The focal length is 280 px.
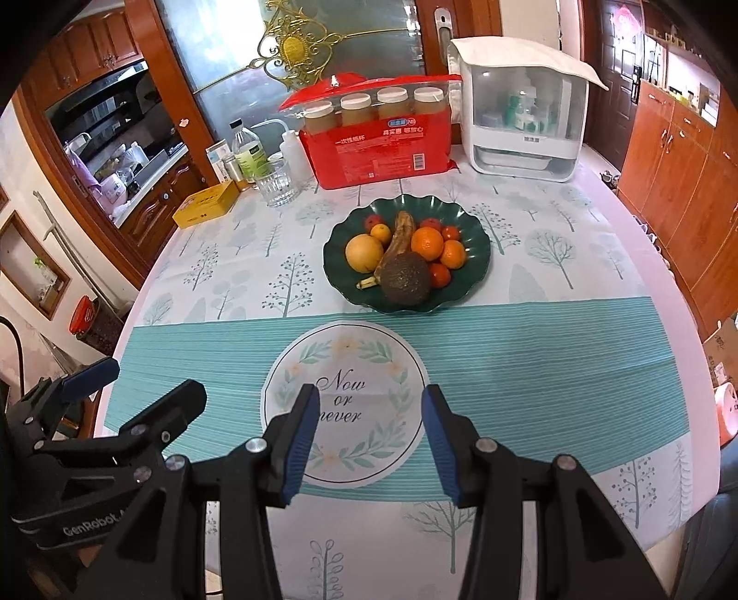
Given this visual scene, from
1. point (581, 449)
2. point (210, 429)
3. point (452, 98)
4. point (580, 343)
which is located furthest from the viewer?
point (452, 98)

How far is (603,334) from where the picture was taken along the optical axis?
11.12 inches

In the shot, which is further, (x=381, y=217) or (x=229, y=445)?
(x=381, y=217)

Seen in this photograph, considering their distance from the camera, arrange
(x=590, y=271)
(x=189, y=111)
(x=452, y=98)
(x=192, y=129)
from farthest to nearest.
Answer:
(x=192, y=129) → (x=189, y=111) → (x=452, y=98) → (x=590, y=271)

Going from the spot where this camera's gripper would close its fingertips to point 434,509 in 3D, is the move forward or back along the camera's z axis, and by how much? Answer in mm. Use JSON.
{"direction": "forward", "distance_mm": 98}

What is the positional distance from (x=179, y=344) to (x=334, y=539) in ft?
1.267

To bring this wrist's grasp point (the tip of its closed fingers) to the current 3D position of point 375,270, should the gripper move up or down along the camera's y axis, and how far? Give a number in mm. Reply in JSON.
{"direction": "up", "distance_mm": 100}

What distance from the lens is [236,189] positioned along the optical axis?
2.095ft

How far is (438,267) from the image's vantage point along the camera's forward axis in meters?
0.352

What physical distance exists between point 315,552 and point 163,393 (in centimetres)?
33.5

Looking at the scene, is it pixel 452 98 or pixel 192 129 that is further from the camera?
pixel 192 129

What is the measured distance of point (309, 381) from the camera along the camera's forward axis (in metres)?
0.330

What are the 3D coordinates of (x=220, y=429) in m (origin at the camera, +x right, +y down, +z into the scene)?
(-0.196, 0.147, 0.311)

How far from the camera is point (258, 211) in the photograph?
1.884 feet

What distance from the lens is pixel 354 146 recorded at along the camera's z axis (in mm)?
458

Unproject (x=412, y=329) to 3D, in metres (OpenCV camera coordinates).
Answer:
(0.052, 0.014, 0.345)

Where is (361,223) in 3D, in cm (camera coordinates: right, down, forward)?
(-1.4, -15.6, 44.7)

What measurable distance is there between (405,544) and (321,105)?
0.645 m

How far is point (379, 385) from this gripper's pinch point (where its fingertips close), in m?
0.188

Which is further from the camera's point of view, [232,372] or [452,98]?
[452,98]

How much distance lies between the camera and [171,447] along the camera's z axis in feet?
0.990

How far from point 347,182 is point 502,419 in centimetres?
51.3

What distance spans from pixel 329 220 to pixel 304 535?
49.1 centimetres

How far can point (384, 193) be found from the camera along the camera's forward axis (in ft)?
1.697

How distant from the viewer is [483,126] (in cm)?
40.8

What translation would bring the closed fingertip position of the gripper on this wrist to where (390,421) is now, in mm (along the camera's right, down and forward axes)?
(21, 75, 159)

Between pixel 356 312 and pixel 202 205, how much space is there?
53.6cm
